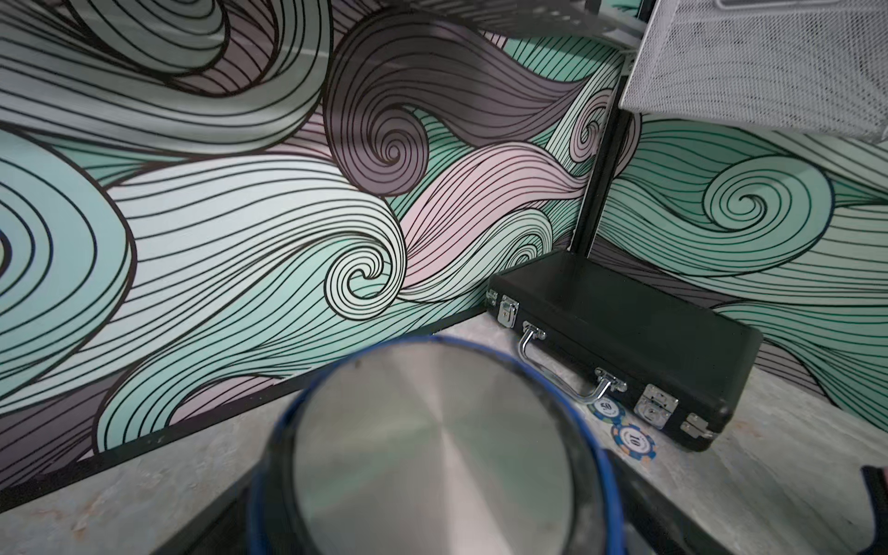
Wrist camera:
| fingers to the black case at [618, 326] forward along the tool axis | 25.5 centimeters. |
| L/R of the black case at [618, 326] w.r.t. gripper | Right. |
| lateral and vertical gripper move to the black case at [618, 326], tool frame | 22.1 centimeters to the right, then 12.9 centimeters down. |
